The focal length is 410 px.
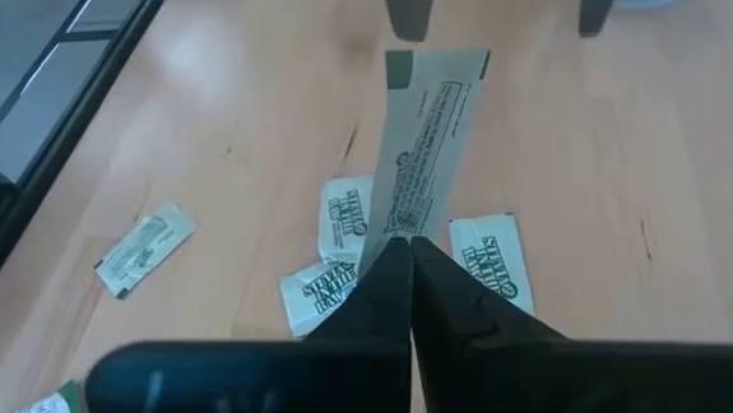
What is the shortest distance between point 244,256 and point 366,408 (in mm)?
223

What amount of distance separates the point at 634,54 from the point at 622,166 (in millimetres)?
88

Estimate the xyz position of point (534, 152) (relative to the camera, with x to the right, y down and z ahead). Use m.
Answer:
(0.098, -0.032, 0.242)

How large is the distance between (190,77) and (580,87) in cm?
29.3

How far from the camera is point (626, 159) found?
228 millimetres

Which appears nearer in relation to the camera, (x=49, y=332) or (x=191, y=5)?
(x=49, y=332)

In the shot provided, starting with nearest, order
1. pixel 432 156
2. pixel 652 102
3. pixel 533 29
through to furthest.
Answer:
pixel 432 156 < pixel 652 102 < pixel 533 29

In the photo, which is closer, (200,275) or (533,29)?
(200,275)

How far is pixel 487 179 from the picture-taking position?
0.784ft

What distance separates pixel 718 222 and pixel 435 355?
0.664 ft

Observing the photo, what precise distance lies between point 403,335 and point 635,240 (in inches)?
7.64

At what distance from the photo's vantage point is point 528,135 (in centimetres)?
24.8

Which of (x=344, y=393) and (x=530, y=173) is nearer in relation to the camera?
(x=344, y=393)

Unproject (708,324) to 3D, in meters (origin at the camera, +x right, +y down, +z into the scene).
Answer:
(0.150, 0.052, 0.183)

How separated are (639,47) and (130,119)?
0.37 meters

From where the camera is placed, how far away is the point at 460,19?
308 mm

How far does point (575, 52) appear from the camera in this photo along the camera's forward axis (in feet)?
0.89

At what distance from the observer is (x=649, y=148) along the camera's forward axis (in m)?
0.23

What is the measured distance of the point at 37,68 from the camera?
1924mm

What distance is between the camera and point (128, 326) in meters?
0.24

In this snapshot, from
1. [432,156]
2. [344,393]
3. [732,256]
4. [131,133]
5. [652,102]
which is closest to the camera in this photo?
[344,393]

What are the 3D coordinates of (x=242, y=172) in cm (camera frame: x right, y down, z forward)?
(-8.3, -2.3, 27.9)

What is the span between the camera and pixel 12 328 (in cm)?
25.7
